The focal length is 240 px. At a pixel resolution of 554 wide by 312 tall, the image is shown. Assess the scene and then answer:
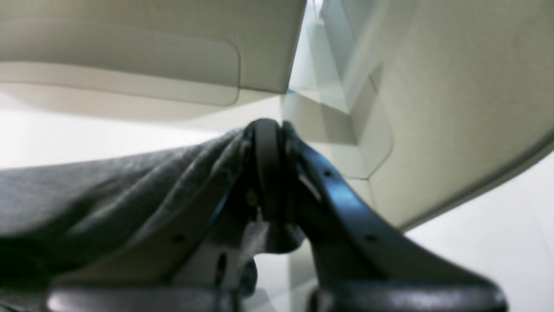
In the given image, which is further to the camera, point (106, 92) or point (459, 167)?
point (106, 92)

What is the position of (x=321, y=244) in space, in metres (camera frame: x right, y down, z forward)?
(0.014, 0.028, 0.076)

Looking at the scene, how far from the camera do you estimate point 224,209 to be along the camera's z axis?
0.235 feet

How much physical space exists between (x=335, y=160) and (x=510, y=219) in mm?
344

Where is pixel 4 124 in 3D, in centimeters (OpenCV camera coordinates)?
(-43.9, -5.2, 37.3)

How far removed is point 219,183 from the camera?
0.259 ft

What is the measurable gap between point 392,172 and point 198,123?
13.55 inches

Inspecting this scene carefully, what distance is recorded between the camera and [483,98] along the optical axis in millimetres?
220

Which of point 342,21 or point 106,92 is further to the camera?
point 342,21

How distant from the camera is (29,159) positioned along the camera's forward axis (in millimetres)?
348

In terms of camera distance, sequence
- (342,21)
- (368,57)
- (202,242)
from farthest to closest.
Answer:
(342,21)
(368,57)
(202,242)

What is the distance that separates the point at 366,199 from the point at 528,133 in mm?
244

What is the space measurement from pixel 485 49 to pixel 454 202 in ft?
0.508

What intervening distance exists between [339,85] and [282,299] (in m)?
0.489

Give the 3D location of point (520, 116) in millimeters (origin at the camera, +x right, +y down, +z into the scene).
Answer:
(196, -32, 188)

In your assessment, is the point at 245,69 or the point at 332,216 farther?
the point at 245,69

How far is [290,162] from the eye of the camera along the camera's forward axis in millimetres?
94

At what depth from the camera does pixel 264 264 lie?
32.1cm

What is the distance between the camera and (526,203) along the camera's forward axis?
18.38 inches

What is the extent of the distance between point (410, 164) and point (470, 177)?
0.088 m

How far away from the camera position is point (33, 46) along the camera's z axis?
424 millimetres

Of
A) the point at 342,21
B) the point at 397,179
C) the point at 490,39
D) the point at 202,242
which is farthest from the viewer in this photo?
the point at 342,21

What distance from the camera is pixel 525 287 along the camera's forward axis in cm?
36.0
